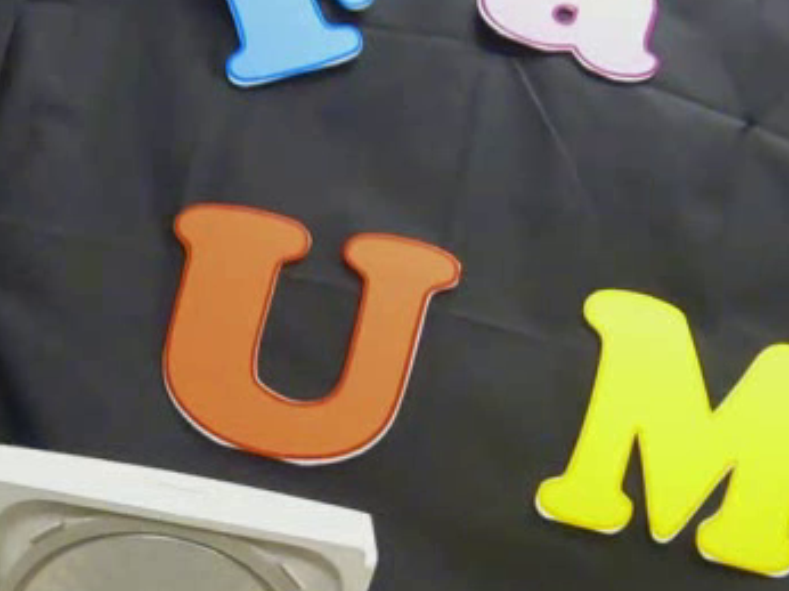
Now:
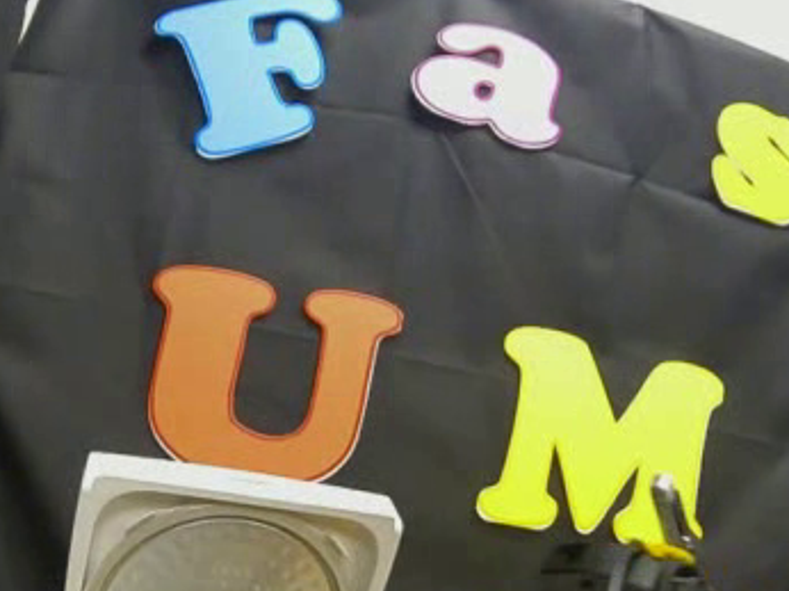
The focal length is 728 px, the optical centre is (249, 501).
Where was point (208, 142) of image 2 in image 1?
[241, 68]
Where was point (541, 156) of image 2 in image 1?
[635, 90]
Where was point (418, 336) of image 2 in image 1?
[479, 293]
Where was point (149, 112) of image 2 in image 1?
[176, 38]
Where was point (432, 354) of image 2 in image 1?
[495, 315]
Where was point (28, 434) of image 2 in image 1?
[33, 386]
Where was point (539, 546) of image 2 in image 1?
[607, 551]
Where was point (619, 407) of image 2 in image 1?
[716, 393]
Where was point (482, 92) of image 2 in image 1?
[562, 16]
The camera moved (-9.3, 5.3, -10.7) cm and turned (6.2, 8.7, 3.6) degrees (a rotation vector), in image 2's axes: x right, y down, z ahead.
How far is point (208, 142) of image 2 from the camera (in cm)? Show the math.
In image 1: (241, 68)
Lens distortion: too large to triangulate
Depth ≈ 83.5 cm
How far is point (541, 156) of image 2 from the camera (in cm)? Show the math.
In image 1: (635, 90)
Lens distortion: too large to triangulate
Depth ≈ 80.8 cm
